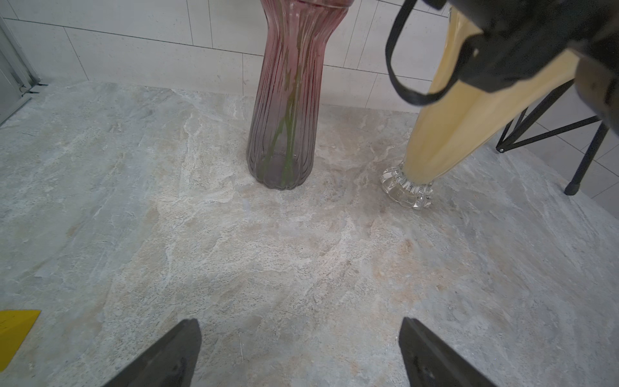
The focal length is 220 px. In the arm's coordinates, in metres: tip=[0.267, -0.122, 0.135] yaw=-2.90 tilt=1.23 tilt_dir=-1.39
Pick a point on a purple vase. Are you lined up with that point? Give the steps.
Purple vase: at (301, 23)
Going straight down, the gripper lands at: (274, 370)
Error right in the image ~ -0.011 m (as if seen from straight overhead; perspective puts the point's pixel right of the landing spot)
Error up in the image ~ 0.217 m
Image right, in the arm's axes = (cos(yaw), sin(yaw)) = (cos(-2.90), sin(-2.90)) = (-0.971, -0.239)
Image up, in the arm's axes = (-sin(yaw), cos(yaw)) = (0.239, -0.971)
Move = error right * image right + error up * image up = -0.011 * (-0.971, -0.239) + 0.217 * (0.239, -0.971) = (0.063, -0.208) m
New position = tip + move = (0.267, -0.122) + (0.063, -0.208) = (0.330, -0.330) m
Length of the move = sqrt(0.063**2 + (-0.208)**2) = 0.217 m
Lined up (within 0.02 m)? 0.217 >= 0.02, so no
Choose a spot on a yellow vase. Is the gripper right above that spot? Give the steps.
Yellow vase: at (456, 124)
Going straight down, the gripper lands at: (274, 370)
Error right in the image ~ 0.187 m
Error up in the image ~ 0.210 m
Image right, in the arm's axes = (cos(yaw), sin(yaw)) = (cos(-2.90), sin(-2.90)) = (-0.971, -0.239)
Image up, in the arm's axes = (-sin(yaw), cos(yaw)) = (0.239, -0.971)
Move = error right * image right + error up * image up = 0.187 * (-0.971, -0.239) + 0.210 * (0.239, -0.971) = (-0.131, -0.249) m
New position = tip + move = (0.267, -0.122) + (-0.131, -0.249) = (0.136, -0.371) m
Length of the move = sqrt((-0.131)**2 + (-0.249)**2) = 0.281 m
Lined up (within 0.02 m)? 0.281 >= 0.02, so no
